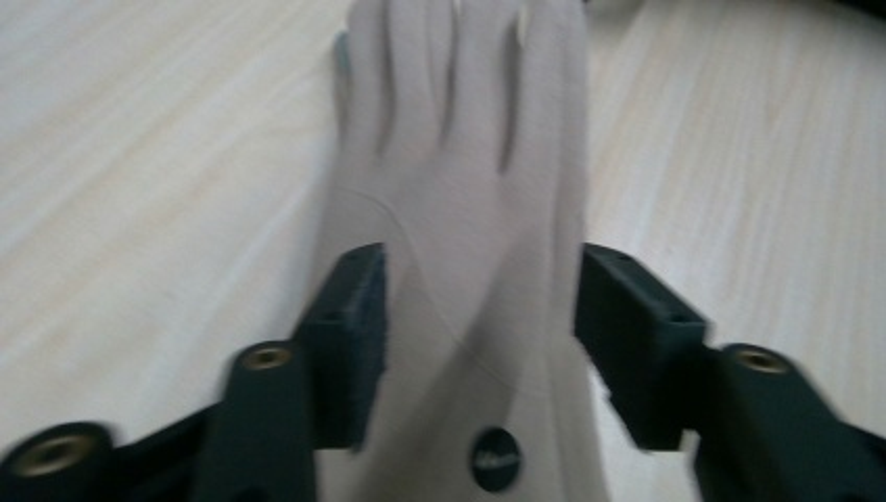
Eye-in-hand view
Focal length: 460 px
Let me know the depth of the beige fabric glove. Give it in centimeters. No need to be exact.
18cm.

